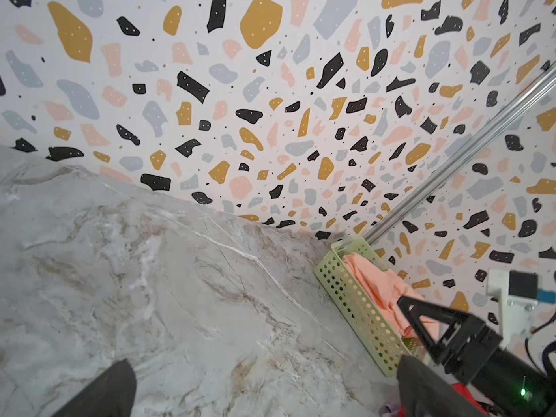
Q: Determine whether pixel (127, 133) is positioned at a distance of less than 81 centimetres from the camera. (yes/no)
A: Yes.
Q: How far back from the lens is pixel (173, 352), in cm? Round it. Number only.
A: 33
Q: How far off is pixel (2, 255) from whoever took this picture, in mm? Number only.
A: 289
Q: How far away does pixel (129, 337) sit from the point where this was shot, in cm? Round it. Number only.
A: 31
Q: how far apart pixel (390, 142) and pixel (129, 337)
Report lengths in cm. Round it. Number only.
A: 64
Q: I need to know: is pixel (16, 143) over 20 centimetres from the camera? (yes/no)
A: Yes.
